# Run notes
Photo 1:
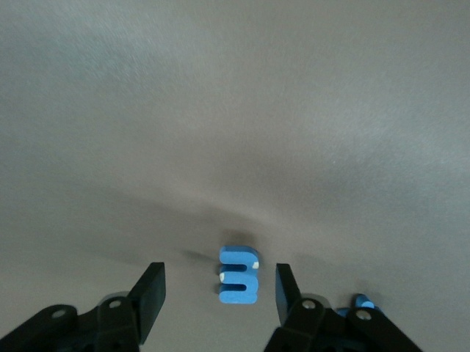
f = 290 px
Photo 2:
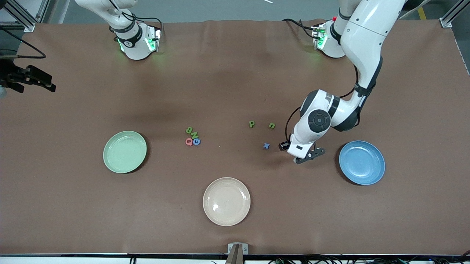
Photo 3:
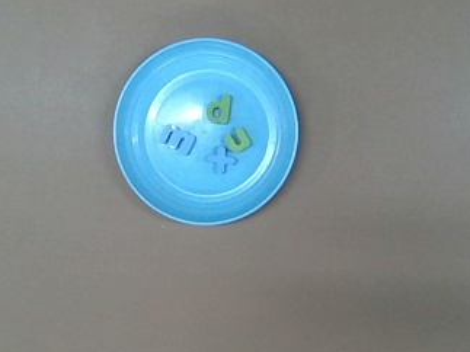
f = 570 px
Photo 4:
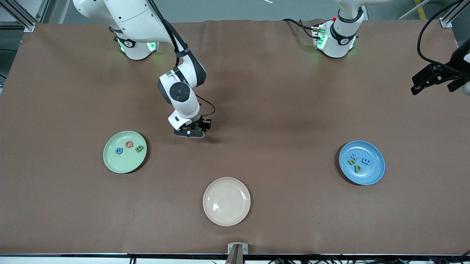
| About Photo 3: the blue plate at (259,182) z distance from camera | 0.62 m |
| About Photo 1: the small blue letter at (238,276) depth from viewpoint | 0.17 m |
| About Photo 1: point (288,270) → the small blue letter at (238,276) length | 0.04 m |
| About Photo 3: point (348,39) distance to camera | 0.62 m |
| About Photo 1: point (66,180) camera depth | 0.16 m |
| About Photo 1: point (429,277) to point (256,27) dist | 0.19 m |
